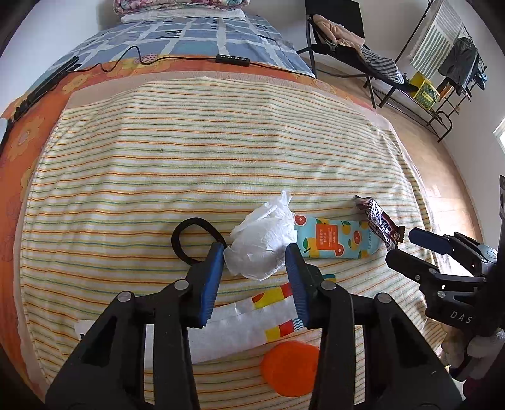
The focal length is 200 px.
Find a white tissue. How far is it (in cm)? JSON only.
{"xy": [255, 255], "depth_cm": 10.9}
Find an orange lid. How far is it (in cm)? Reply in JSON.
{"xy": [286, 358], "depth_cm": 9.3}
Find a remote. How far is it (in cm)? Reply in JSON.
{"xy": [234, 60], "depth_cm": 30.4}
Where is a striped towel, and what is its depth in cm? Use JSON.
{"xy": [155, 155], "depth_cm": 15.8}
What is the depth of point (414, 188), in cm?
26.7
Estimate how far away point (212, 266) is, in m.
0.09
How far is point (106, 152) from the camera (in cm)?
14.4
